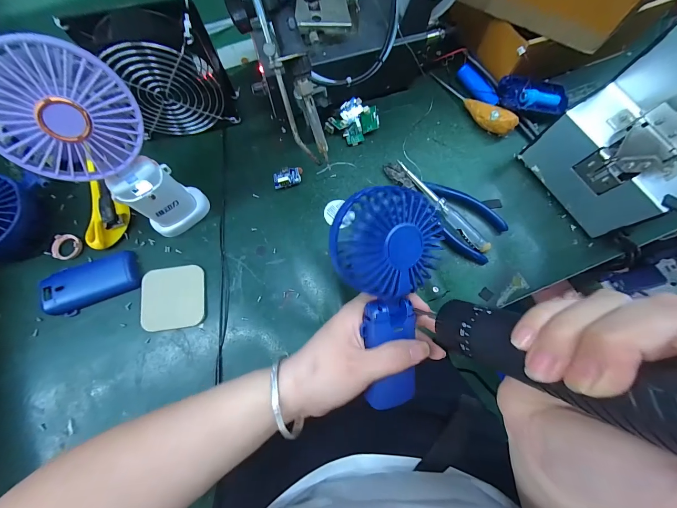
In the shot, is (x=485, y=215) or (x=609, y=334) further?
(x=485, y=215)

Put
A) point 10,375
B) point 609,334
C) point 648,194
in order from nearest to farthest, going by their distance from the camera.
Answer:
point 609,334, point 648,194, point 10,375

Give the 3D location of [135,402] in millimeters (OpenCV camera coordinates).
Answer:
(-199, 146, 288)

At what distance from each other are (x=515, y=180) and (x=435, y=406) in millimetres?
279

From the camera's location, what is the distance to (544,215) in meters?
0.342

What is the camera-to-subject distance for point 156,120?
0.334 meters

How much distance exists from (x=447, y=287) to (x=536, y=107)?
0.805ft

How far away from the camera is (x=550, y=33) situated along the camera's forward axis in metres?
0.308

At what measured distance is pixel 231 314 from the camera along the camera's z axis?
311mm

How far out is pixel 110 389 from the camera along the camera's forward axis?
29.2cm

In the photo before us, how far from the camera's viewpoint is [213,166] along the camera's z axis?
359 millimetres

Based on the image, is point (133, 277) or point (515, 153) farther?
point (515, 153)

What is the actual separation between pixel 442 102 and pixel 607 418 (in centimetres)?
36.1

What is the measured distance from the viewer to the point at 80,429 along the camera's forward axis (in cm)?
28.1

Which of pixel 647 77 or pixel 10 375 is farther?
pixel 10 375

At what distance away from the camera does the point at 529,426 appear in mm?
156

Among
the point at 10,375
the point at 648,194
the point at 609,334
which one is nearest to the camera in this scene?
the point at 609,334

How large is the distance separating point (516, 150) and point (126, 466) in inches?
18.92

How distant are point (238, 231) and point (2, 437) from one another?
0.959 ft

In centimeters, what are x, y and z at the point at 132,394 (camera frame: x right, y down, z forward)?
(-20.3, 13.9, 29.0)

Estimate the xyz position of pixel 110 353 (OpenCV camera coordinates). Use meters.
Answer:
(-0.233, 0.102, 0.300)

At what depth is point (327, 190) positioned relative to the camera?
346mm

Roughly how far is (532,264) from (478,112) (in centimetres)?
19.0
